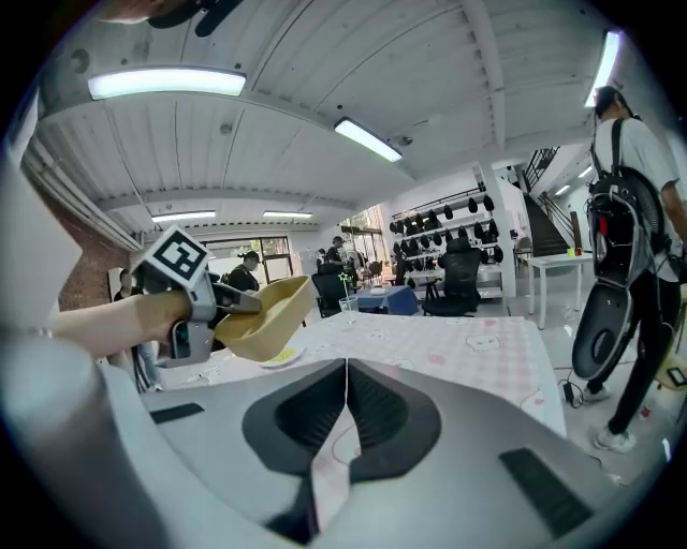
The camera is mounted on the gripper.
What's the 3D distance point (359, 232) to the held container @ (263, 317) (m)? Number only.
5.27
